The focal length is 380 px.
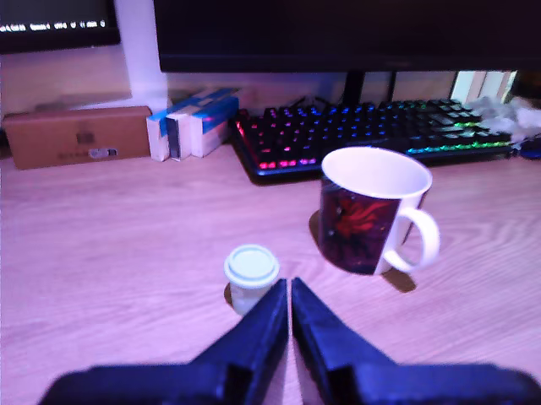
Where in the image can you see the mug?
(371, 208)

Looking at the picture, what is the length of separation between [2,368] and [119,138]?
256 mm

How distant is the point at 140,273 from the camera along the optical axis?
0.267 meters

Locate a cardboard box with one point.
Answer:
(76, 134)

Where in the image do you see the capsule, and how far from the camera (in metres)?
[250, 275], 0.222 metres

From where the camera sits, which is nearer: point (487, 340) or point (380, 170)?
point (487, 340)

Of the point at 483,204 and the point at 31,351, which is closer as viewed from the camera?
the point at 31,351

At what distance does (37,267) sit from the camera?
0.265 metres

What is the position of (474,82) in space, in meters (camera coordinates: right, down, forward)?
(0.324, -0.200, 0.618)

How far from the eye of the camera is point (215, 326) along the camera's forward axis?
0.237 meters

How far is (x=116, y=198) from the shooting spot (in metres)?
0.335

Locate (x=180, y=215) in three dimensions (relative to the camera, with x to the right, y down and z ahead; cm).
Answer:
(-7.9, 0.8, 32.4)

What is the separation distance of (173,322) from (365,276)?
139 millimetres

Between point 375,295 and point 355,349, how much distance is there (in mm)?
196

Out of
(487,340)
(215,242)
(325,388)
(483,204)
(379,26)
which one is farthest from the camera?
(379,26)

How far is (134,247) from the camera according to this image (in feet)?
0.943

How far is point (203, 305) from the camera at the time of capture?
24.9 centimetres

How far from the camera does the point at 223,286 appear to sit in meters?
0.264

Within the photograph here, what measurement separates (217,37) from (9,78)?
0.755 feet

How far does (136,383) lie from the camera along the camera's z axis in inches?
2.18
